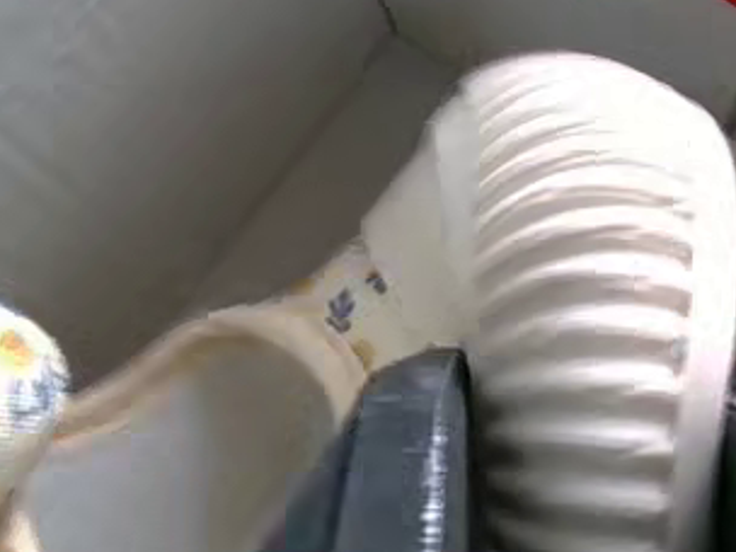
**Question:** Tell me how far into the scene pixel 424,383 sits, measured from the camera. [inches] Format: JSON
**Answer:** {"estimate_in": 3.3}

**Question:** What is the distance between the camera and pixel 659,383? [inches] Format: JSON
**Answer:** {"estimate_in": 3.0}

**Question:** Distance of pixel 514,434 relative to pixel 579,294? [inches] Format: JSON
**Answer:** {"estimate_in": 0.5}

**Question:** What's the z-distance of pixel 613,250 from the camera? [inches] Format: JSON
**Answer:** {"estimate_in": 3.3}

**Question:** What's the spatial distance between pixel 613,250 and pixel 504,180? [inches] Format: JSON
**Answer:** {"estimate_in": 0.6}

